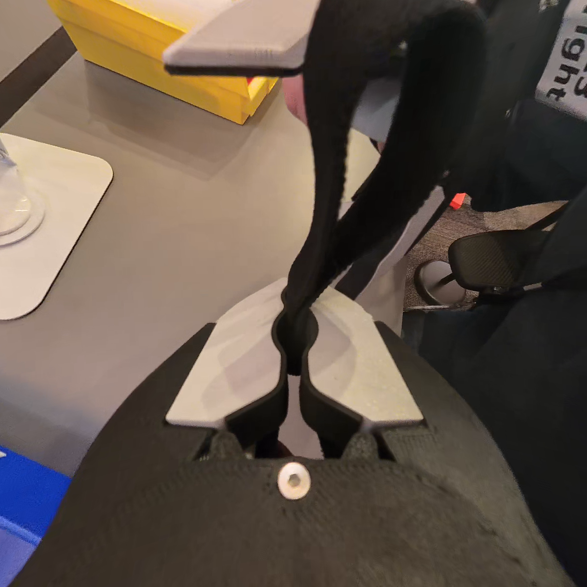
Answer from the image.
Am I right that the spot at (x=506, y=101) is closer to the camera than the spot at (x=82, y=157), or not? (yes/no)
Yes.
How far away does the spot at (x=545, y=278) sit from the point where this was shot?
About 10.4 inches.
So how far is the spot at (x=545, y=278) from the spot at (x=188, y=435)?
About 13.8 inches.
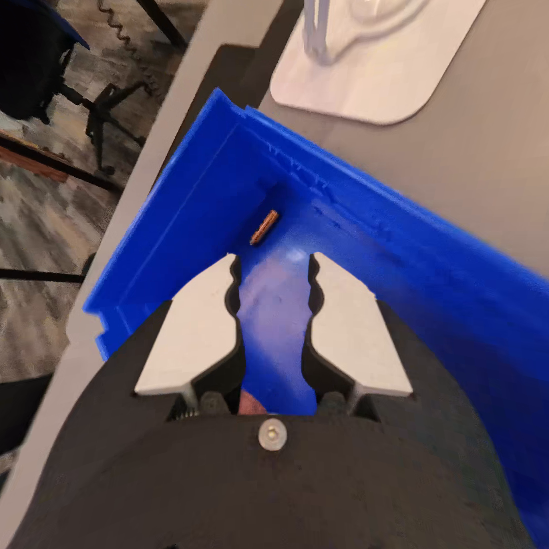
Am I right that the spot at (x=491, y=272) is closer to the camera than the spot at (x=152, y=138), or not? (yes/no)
Yes.
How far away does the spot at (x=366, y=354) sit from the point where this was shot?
About 2.8 inches.
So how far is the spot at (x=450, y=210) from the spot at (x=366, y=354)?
About 6.6 inches.
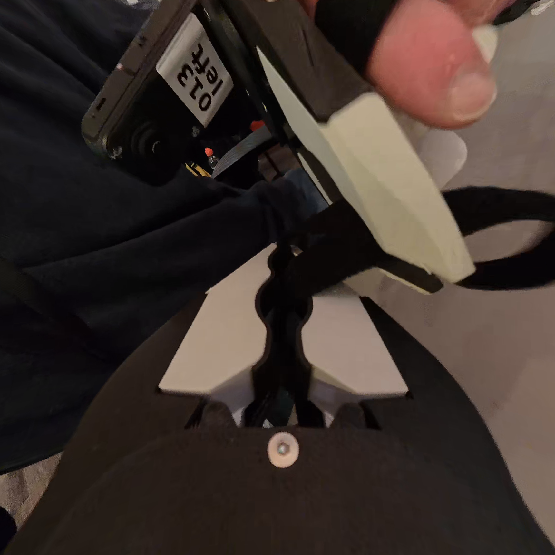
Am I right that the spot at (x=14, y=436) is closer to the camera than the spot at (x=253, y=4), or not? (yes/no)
No.
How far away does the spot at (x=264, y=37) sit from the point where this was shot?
About 2.7 inches.
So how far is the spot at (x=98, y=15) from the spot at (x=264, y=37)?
About 13.3 inches.
